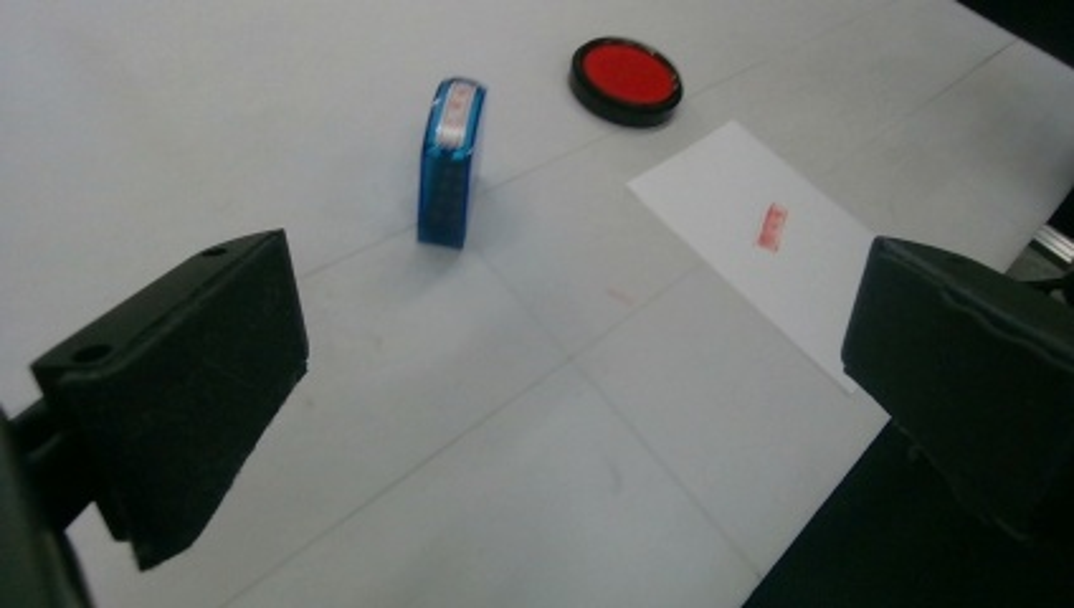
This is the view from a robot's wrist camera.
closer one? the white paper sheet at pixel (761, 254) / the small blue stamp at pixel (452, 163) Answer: small blue stamp
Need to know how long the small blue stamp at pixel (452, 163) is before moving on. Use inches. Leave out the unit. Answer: 2.8
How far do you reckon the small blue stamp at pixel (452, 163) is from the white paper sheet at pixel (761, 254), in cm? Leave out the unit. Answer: 16.7
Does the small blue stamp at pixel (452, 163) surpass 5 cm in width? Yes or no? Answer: No
